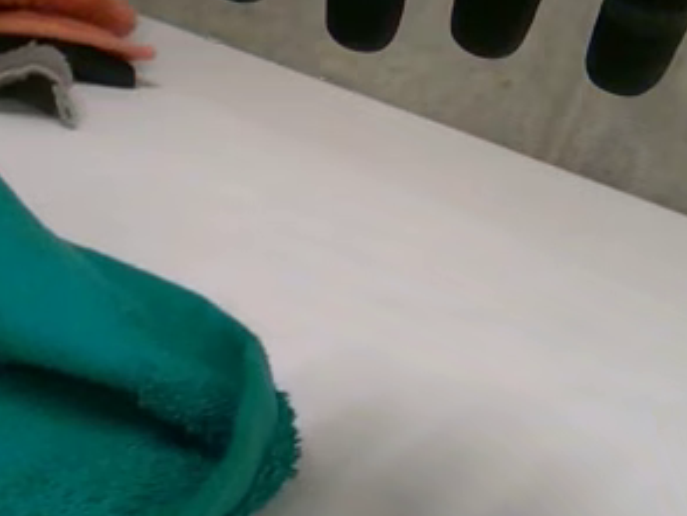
What is the Euclidean distance between point x=489, y=250 and point x=356, y=208?
(A) 6.6 cm
(B) 3.3 cm
(C) 1.7 cm
Answer:
A
What is the Euclidean distance between point x=218, y=412 and point x=110, y=262?
(A) 9.4 cm
(B) 5.7 cm
Answer:
B
What is the Euclidean distance between point x=655, y=243 and point x=389, y=136?
(A) 39.4 cm
(B) 17.8 cm
(C) 12.0 cm
(D) 26.5 cm
Answer:
B
Compare point x=389, y=136 with point x=356, y=208: which one is closer to the camera?
(A) point x=389, y=136
(B) point x=356, y=208
Answer:
B
How far from the camera would you say point x=218, y=412 is?
(A) 37.6 cm
(B) 23.4 cm
Answer:
B
